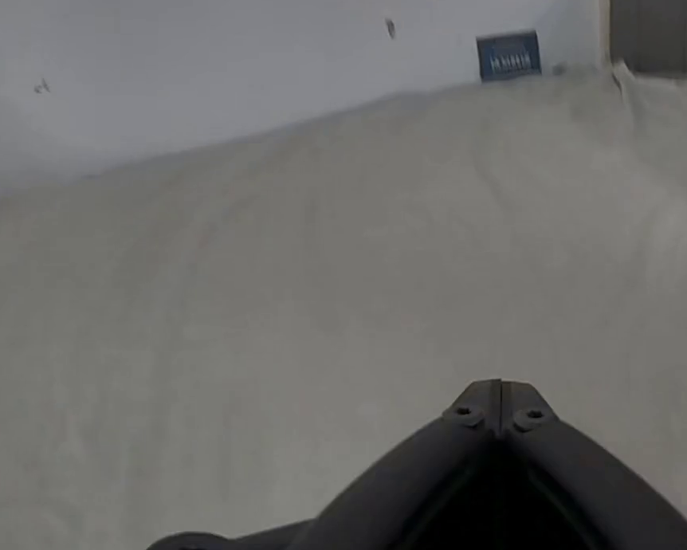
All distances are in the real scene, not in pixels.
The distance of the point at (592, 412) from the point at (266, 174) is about 652 mm.
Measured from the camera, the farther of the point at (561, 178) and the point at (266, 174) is the point at (266, 174).
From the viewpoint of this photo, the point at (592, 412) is 283 mm away.
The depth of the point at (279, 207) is 658 mm.
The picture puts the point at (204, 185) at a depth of 808 mm.
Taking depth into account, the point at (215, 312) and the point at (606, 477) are 458 mm apart.
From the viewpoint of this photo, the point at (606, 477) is 67 mm away.
